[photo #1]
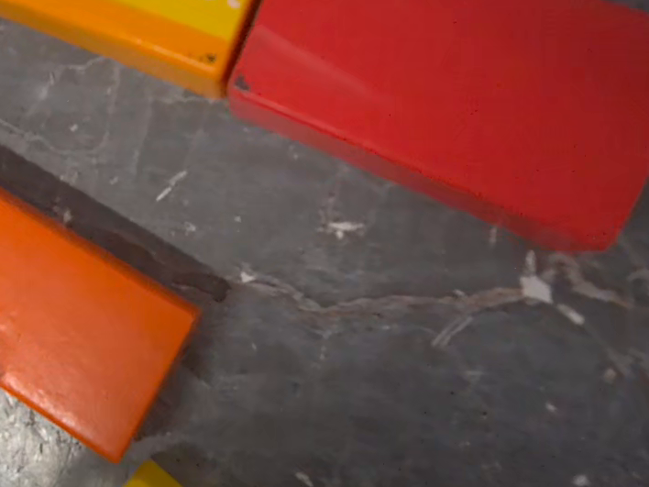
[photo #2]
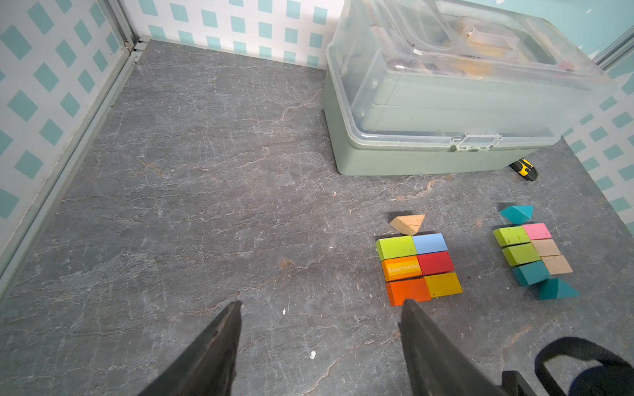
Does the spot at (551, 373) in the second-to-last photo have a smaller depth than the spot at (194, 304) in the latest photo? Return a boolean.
true
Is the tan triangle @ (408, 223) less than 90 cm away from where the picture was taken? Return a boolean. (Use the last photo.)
true
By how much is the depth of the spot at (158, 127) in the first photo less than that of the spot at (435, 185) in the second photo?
33.8 cm
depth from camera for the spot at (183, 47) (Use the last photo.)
around 49.2 cm
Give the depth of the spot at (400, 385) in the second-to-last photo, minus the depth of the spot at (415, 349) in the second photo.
3.7 cm
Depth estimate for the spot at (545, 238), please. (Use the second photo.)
around 43.1 cm
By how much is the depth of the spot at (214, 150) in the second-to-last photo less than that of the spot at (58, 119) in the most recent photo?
25.5 cm
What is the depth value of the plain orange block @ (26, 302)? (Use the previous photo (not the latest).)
around 9.8 cm
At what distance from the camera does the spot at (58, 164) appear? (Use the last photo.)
around 36.2 cm
